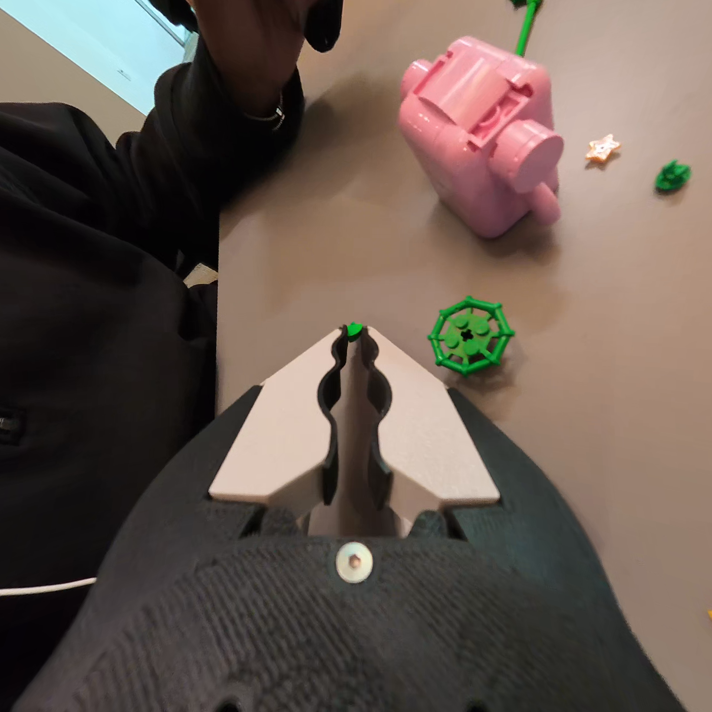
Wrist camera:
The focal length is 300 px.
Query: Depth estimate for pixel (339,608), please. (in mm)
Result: Close to 45mm.
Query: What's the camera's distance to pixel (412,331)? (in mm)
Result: 144mm from the camera.
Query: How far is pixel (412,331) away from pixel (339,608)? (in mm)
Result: The distance is about 115mm.
